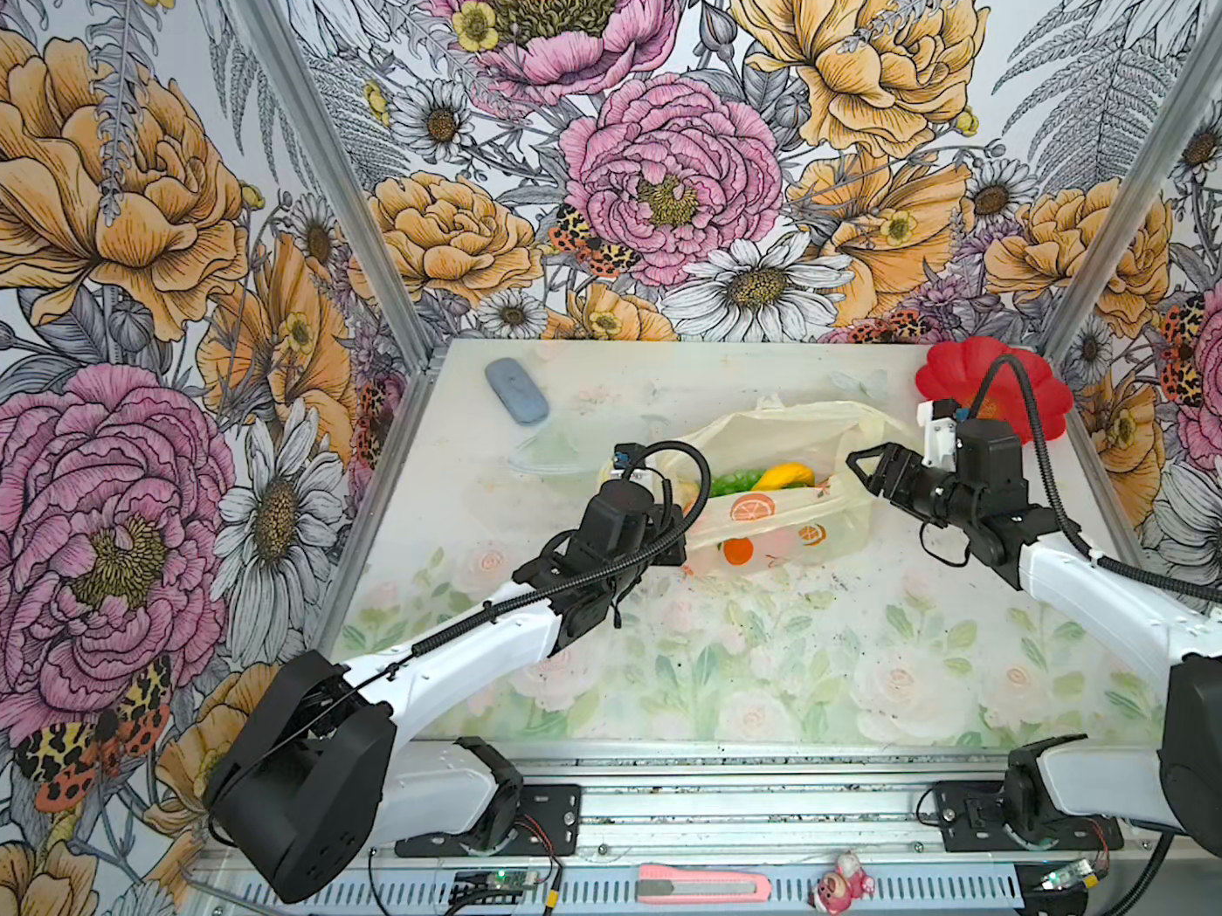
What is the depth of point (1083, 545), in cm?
57.9
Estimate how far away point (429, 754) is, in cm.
59.6
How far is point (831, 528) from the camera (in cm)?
90.2
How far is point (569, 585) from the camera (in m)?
0.63
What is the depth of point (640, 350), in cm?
127.5
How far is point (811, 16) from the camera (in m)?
0.85
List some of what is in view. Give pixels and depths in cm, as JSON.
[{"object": "blue-grey eraser block", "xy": [518, 394], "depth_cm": 113.0}]
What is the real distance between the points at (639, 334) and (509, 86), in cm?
48.2
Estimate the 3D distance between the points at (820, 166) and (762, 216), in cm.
11.9
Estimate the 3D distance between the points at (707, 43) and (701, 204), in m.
0.24
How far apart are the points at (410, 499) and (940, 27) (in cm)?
102.1
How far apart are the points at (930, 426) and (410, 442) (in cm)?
83.7
